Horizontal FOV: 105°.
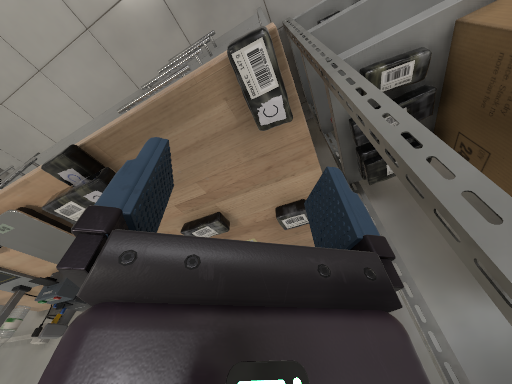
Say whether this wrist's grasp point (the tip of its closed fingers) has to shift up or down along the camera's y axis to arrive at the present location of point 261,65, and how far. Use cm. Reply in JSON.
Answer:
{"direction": "up", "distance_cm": 15.4}

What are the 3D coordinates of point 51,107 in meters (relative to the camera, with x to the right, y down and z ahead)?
(-1.255, -0.519, 1.214)

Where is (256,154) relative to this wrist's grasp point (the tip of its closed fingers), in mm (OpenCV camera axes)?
(7, -66, 273)

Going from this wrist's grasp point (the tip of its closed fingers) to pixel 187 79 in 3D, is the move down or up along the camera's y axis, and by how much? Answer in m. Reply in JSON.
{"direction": "up", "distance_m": 0.161}

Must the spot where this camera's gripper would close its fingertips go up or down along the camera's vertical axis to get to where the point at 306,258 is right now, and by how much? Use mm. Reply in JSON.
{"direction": "down", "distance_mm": 33}

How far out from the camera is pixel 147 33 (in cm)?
96.9

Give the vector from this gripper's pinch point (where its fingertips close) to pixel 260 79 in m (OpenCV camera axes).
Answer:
(0.012, -0.142, 0.138)

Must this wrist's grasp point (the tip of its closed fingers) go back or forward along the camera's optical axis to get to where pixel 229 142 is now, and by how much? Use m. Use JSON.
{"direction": "forward", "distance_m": 0.251}

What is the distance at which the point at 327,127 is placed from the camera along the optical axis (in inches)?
35.00

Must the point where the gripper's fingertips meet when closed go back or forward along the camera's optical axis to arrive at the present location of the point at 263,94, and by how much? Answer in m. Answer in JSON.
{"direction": "forward", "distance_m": 0.152}

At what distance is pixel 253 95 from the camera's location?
283mm

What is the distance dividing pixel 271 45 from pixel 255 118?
96 millimetres

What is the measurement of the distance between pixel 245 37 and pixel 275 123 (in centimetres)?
11.8

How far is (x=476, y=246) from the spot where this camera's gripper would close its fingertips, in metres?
0.170

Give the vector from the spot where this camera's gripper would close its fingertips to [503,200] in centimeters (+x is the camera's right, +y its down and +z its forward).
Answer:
(19.0, 1.7, 1.7)

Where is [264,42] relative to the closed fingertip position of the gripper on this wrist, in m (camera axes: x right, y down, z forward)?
(0.016, -0.171, 0.109)

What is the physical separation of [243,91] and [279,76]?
0.053 m

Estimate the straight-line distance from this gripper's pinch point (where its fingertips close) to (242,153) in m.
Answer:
0.280

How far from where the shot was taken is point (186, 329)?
0.156 feet

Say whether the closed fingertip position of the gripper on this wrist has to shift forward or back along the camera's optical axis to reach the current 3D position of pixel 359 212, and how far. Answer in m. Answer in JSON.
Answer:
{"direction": "back", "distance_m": 0.030}
